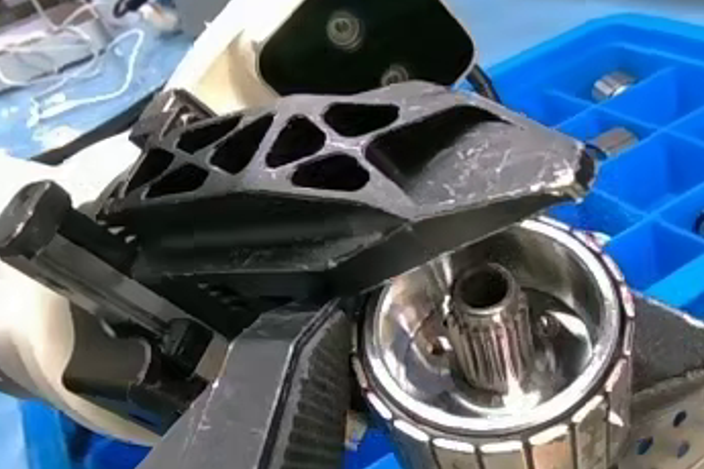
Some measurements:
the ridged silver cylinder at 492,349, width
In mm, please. 10 millimetres.
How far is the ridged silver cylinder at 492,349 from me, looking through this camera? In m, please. 0.103 metres.
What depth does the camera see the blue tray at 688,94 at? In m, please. 0.437 metres.
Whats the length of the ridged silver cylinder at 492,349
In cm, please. 1.7 centimetres.
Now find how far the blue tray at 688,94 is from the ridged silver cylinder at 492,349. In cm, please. 37.0 centimetres.
